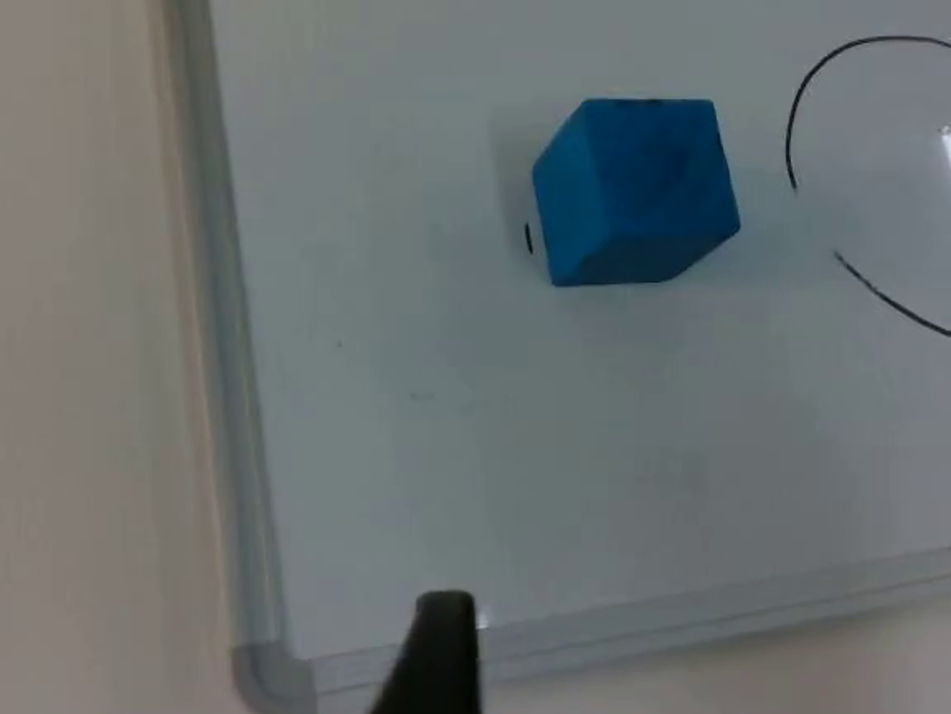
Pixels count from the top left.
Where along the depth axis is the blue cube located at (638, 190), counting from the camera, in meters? 0.330 meters
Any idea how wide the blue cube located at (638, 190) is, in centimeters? 6.7 centimeters
